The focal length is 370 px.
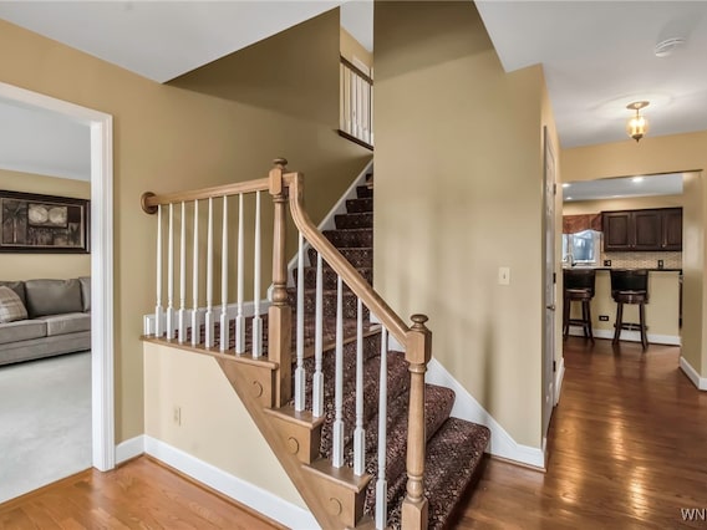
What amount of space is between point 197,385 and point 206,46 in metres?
1.91

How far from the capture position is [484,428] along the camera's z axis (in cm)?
238

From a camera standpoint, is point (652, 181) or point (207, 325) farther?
point (652, 181)

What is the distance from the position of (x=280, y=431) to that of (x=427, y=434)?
89 cm

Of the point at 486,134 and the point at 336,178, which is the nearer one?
the point at 486,134

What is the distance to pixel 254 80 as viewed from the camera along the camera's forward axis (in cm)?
321

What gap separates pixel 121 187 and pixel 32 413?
7.09 ft

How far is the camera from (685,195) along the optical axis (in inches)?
158

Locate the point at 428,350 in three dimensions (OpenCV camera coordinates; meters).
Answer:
(0.29, 0.33, 1.42)

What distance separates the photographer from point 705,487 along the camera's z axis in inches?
79.7

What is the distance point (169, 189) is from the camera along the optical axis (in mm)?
2541

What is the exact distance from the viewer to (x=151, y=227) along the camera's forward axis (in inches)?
96.6

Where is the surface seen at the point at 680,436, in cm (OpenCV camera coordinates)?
(232, 121, 260)

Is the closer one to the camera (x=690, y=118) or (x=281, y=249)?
(x=281, y=249)

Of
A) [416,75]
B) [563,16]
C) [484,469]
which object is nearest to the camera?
[563,16]

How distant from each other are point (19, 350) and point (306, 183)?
3920mm

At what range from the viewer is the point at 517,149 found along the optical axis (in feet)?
7.48

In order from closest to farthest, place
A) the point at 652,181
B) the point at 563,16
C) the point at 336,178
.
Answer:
the point at 563,16 → the point at 336,178 → the point at 652,181

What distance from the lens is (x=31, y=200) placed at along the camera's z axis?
5.33 metres

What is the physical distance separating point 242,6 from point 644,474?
3314 millimetres

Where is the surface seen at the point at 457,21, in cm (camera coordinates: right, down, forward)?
(71, -166, 252)

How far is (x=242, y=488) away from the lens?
6.29ft

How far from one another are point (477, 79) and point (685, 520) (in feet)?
8.69
